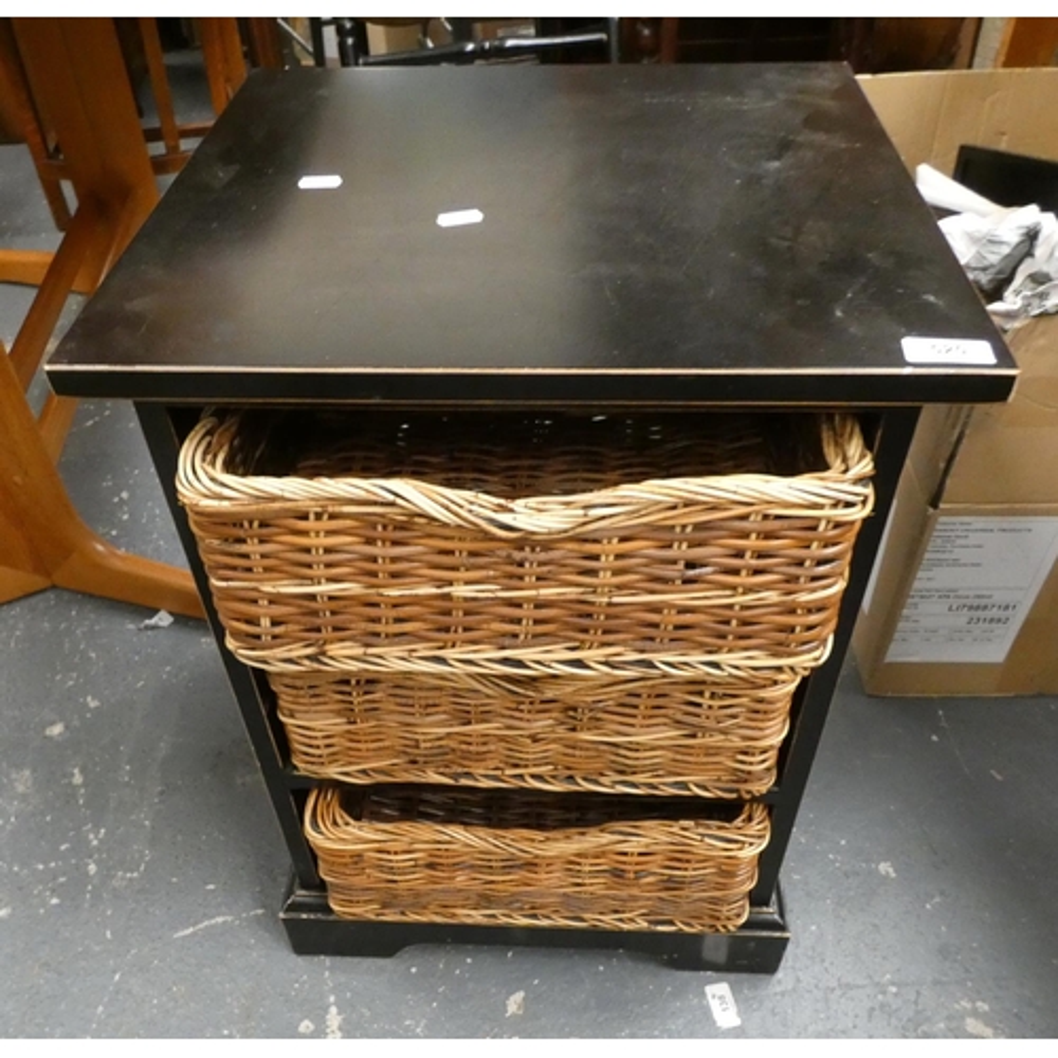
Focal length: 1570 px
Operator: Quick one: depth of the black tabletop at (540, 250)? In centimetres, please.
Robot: Around 84.7 centimetres.
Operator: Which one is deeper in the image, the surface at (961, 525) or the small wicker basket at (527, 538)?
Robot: The surface at (961, 525).
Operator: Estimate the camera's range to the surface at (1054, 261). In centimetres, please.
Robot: Around 105.3 centimetres.
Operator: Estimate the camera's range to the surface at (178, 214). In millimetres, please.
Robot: Around 878 millimetres.
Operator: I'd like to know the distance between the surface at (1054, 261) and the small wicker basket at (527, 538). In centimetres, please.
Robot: Around 48.3 centimetres.
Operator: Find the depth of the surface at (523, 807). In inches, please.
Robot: Around 41.7 inches.
